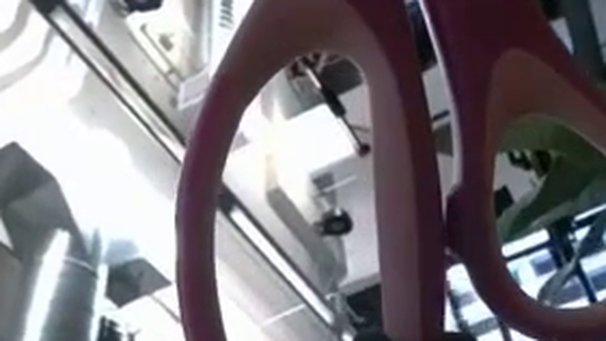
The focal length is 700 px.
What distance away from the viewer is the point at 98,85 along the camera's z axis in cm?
311.9

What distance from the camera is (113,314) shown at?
3037mm

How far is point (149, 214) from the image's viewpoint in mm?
3158

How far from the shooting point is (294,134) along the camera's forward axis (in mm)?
4874

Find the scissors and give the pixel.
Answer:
(417,124)

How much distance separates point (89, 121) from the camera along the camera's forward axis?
303.9 cm

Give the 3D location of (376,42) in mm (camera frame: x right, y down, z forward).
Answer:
(11, -18, 103)

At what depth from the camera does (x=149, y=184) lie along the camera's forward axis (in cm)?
326.0

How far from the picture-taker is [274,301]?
396.4 cm

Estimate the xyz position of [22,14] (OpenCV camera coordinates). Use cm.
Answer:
(-106.5, -58.8, 286.4)

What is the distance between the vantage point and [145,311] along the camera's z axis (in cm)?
335.1
